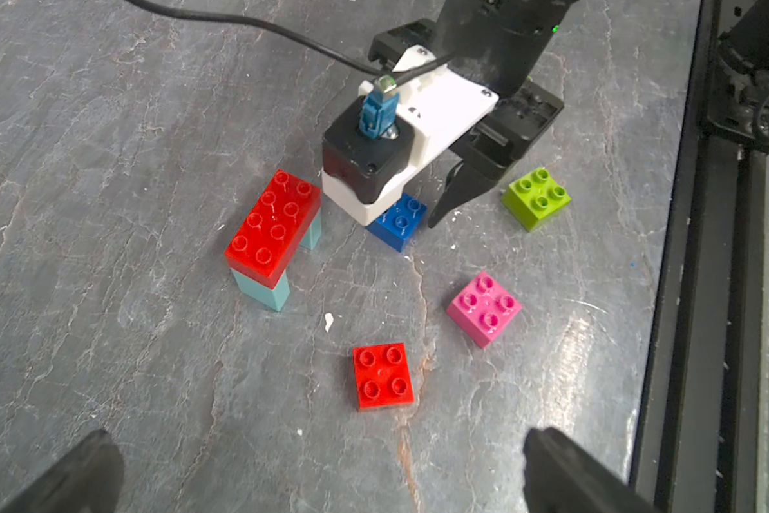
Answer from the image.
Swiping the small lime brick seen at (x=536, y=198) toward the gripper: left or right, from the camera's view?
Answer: left
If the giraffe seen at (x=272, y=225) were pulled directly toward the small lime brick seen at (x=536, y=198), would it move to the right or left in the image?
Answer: right
